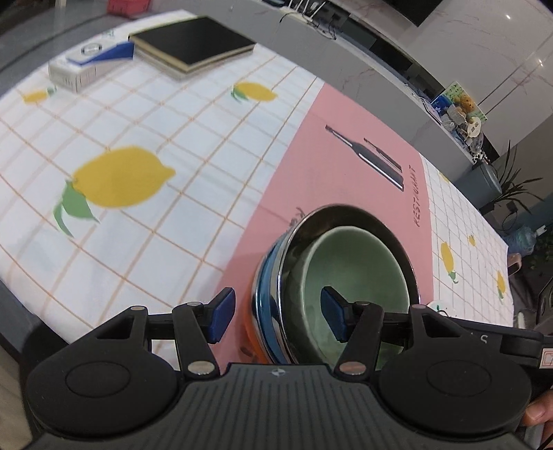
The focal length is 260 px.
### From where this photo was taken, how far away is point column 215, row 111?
About 0.299 m.

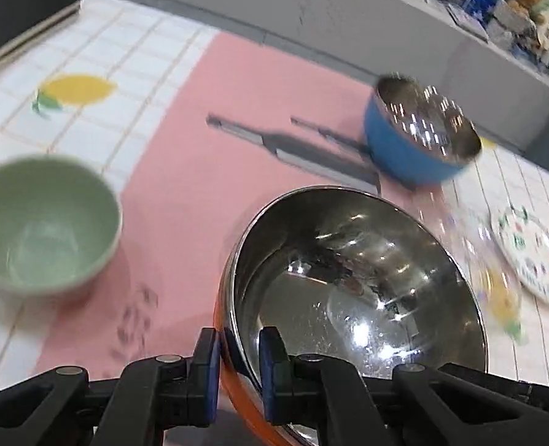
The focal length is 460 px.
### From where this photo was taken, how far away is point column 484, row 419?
About 0.079 m.

